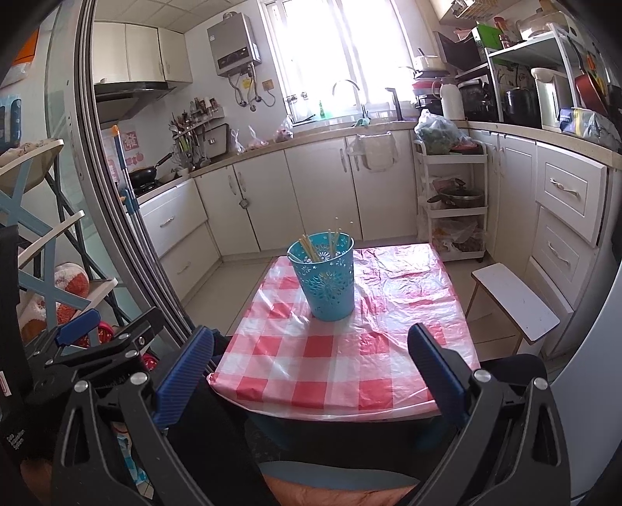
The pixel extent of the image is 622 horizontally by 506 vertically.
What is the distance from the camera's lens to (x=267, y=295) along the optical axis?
2.070 feet

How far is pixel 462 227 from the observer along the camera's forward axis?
1.123 metres

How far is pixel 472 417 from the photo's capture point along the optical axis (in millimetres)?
49

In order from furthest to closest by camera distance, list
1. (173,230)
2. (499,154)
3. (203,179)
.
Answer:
(203,179) → (173,230) → (499,154)

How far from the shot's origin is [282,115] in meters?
1.631

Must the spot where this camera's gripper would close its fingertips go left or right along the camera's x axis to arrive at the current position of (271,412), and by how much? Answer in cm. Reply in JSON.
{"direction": "left", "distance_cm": 6.7}

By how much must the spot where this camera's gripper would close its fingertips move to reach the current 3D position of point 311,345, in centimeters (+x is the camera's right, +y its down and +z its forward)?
(0.0, 13.0, 32.5)

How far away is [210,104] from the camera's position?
1568mm

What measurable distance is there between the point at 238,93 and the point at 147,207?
1215 mm

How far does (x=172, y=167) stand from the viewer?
6.021ft

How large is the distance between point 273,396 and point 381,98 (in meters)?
1.946

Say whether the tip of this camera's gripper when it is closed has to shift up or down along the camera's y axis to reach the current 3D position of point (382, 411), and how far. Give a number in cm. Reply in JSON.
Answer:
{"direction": "down", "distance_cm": 18.8}

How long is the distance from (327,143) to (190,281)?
1234 millimetres

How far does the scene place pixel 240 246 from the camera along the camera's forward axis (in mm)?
1734

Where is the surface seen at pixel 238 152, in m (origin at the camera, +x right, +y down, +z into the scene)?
(-0.499, -0.743, 1.474)

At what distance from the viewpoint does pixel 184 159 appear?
1.795 meters

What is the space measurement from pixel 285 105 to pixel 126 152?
1.358 meters

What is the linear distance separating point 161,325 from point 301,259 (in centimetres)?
39.6

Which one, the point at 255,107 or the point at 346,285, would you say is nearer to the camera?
the point at 346,285

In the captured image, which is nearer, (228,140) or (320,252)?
(320,252)

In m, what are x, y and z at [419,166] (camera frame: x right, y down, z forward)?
(0.571, -0.495, 1.098)

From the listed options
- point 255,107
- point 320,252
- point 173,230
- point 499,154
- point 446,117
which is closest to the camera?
point 320,252

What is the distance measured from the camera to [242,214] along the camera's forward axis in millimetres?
1577

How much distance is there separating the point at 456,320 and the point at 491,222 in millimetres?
915

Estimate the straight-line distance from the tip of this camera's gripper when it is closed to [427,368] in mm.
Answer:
66

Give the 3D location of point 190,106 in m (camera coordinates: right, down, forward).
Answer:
(-1.081, -1.382, 1.616)
